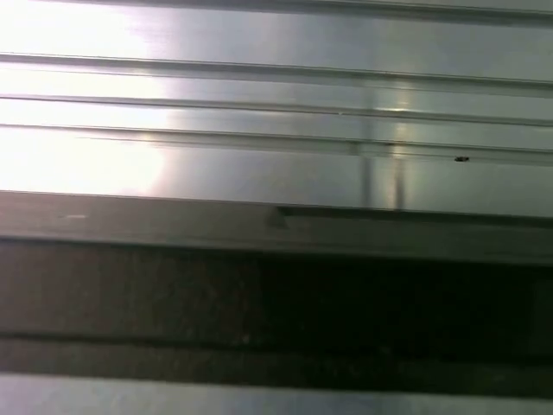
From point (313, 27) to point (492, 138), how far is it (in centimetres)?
12.4

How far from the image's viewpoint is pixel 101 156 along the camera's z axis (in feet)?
0.670

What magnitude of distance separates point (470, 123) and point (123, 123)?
0.206 m

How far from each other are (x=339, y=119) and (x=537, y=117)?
11.7cm

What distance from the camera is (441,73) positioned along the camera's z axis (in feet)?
0.632

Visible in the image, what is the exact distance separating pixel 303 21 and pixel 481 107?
4.55 inches

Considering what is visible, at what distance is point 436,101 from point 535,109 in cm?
5.9

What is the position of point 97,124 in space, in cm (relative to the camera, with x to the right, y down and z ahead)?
(-10.4, -5.1, 19.9)

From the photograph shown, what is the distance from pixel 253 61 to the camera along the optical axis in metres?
0.192

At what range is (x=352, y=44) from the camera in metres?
0.191

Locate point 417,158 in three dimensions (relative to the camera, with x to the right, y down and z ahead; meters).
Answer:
(0.088, -0.032, 0.209)

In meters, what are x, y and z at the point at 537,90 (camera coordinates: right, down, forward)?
(0.154, -0.071, 0.199)

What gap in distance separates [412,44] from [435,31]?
0.047 ft

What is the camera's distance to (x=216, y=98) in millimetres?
198

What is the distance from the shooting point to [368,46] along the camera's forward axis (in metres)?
0.191

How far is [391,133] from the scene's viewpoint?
0.203 m

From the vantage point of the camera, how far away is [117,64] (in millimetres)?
195

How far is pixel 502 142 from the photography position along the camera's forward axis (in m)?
0.203
